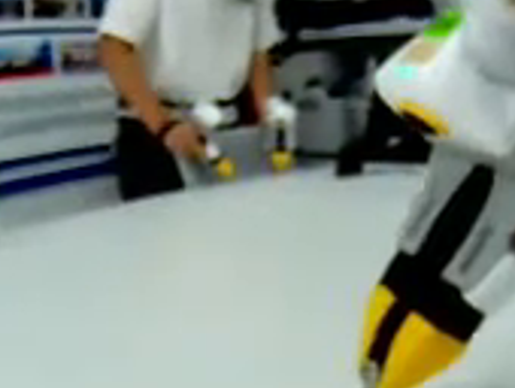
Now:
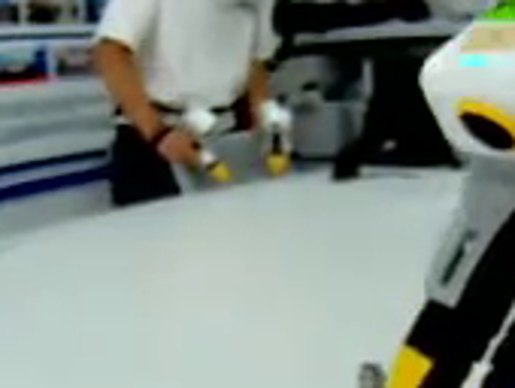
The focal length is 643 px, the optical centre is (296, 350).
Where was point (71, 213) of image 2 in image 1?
[75, 207]
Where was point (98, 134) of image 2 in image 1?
[102, 129]
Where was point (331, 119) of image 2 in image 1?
[335, 116]
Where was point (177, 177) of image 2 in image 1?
[181, 171]
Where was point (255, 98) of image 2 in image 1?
[259, 94]
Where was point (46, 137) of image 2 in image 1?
[50, 131]
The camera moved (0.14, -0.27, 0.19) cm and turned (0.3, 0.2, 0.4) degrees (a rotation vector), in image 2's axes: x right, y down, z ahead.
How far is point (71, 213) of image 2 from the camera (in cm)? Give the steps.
Match in image 1: (75, 207)
Lens distortion: too large to triangulate
Depth by eye ≈ 244.6 cm
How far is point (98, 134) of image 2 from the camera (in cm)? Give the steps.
Match in image 1: (102, 129)
Lens distortion: too large to triangulate
Depth by eye ≈ 246.4 cm
